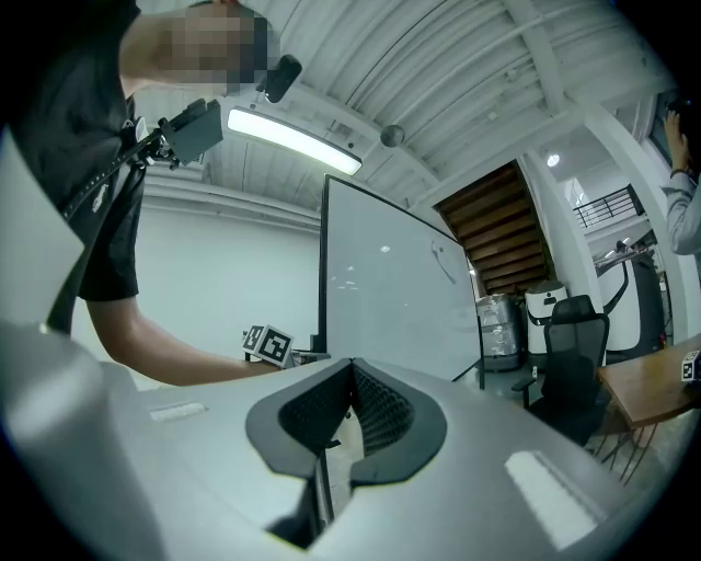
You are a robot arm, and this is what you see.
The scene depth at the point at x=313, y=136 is 1.05 m.
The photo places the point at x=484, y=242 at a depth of 2.11 m.
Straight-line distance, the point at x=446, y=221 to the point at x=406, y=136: 1.33 m.
